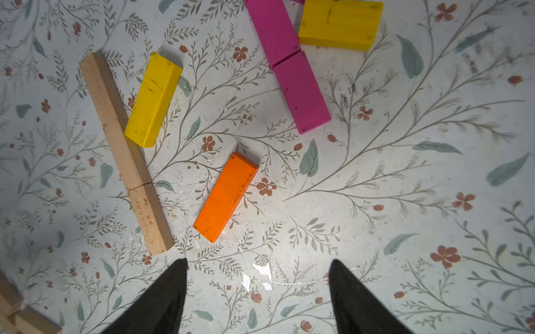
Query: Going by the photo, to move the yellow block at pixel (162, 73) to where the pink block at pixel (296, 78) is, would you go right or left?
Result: right
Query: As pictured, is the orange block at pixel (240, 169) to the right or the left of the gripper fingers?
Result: left
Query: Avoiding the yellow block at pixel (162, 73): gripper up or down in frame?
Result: down
